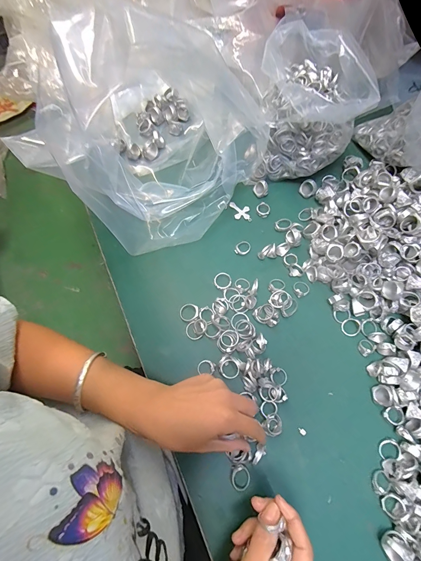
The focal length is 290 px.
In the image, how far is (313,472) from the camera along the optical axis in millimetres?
328

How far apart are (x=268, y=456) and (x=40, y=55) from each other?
73.2 cm

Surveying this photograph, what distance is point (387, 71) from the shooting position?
539 millimetres

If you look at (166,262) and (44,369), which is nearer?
(44,369)

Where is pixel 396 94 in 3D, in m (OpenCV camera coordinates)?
(0.354, -0.355, 0.548)

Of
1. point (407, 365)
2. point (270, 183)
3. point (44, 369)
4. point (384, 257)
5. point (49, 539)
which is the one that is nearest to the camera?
point (49, 539)

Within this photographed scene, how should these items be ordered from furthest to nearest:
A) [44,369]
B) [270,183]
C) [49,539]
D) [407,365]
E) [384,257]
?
[270,183] > [384,257] > [407,365] > [44,369] > [49,539]

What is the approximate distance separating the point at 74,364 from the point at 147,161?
0.354 m

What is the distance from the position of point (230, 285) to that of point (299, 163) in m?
0.208

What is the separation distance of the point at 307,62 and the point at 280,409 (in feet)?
1.501

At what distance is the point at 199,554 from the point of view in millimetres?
349

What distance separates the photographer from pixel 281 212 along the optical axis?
46.2cm

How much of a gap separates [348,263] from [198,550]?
1.367ft

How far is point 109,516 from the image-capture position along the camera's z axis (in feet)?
0.574

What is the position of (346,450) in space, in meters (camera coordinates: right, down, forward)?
(0.158, 0.198, 0.333)

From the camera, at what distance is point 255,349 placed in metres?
0.368

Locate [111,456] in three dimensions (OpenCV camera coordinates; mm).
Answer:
(-71, 126, 207)

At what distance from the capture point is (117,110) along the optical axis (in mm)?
511

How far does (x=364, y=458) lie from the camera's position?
32.9 centimetres

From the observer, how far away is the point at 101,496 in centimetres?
17.8

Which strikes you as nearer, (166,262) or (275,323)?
(275,323)

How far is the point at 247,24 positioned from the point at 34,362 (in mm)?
564

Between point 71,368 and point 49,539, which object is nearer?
point 49,539
